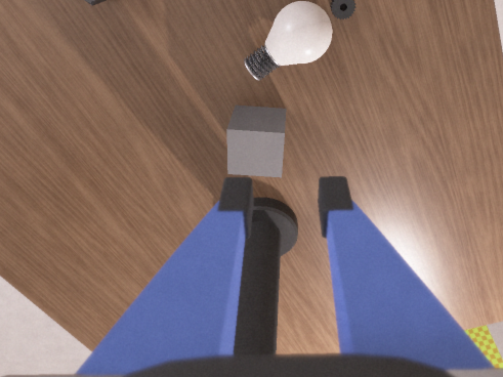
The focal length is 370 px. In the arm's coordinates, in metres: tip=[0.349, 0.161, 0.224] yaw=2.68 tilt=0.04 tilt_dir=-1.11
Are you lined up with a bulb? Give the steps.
Bulb: pixel (292, 39)
Spot straight below the gripper: (292, 37)
Offset right in the picture ≈ 0.001 m
Offset up in the picture ≈ -0.002 m
Picture right, in the arm's axes = (cos(yaw), sin(yaw)) = (cos(2.68), sin(2.68)) = (-0.895, 0.445)
Picture up, in the arm's axes = (-sin(yaw), cos(yaw)) = (-0.445, -0.895)
Move = offset right × picture right + offset up × picture up = 0.001 × (-0.895, 0.445) + (-0.002) × (-0.445, -0.895) = (0.000, 0.002) m
Target = tip + move = (0.349, 0.161) + (0.000, 0.002) = (0.349, 0.163) m
Length of the move = √(0.000² + 0.002²) = 0.002 m
Lined up (within 0.02 m)? 0.002 < 0.02, so yes
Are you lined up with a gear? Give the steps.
Gear: pixel (346, 9)
Spot straight below the gripper: (292, 37)
Offset right in the picture ≈ 0.048 m
Offset up in the picture ≈ 0.015 m
Picture right, in the arm's axes = (cos(yaw), sin(yaw)) = (cos(2.68), sin(2.68)) = (-0.895, 0.445)
Picture up, in the arm's axes = (-sin(yaw), cos(yaw)) = (-0.445, -0.895)
Move = offset right × picture right + offset up × picture up = 0.048 × (-0.895, 0.445) + 0.015 × (-0.445, -0.895) = (-0.050, 0.008) m
Target = tip + move = (0.349, 0.161) + (-0.050, 0.008) = (0.299, 0.169) m
Length of the move = √((-0.050)² + 0.008²) = 0.051 m
Lined up (within 0.02 m)? 0.051 ≥ 0.02, so no
